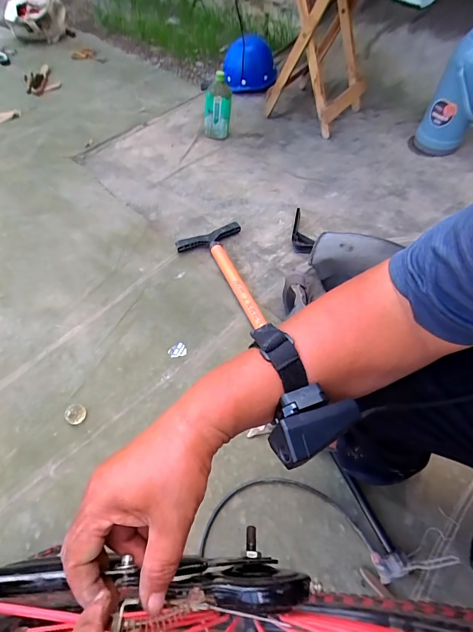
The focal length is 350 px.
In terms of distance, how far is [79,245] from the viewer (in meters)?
1.066

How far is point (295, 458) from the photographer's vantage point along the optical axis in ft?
0.784

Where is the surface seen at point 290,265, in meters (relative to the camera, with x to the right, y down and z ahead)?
(0.156, -0.146, 0.999)

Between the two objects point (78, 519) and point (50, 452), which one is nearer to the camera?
point (78, 519)

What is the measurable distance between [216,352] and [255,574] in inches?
23.15

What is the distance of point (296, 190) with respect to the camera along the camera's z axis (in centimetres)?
119.8

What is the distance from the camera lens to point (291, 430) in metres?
0.242

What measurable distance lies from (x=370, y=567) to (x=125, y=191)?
1255mm

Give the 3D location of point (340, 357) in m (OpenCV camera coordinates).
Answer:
(0.082, 0.033, 0.273)

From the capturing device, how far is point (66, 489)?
679 mm

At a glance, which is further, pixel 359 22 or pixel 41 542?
pixel 359 22

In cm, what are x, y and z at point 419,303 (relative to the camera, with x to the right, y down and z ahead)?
(13.7, -1.0, 25.8)

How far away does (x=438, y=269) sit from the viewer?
0.784 ft

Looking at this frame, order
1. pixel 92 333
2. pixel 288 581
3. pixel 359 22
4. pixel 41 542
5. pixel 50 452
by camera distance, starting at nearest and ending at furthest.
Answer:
pixel 288 581
pixel 41 542
pixel 50 452
pixel 92 333
pixel 359 22

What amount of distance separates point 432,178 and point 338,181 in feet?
1.005

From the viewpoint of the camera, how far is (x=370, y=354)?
0.276 m

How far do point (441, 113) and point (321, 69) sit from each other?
409 millimetres

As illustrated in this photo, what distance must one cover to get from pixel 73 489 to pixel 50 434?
0.435ft

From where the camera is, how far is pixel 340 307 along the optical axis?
28.1 cm

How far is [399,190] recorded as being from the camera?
1.134m

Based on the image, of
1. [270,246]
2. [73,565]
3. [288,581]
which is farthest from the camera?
[270,246]

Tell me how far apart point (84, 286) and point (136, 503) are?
85.8 cm

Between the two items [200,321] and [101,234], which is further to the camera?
[101,234]
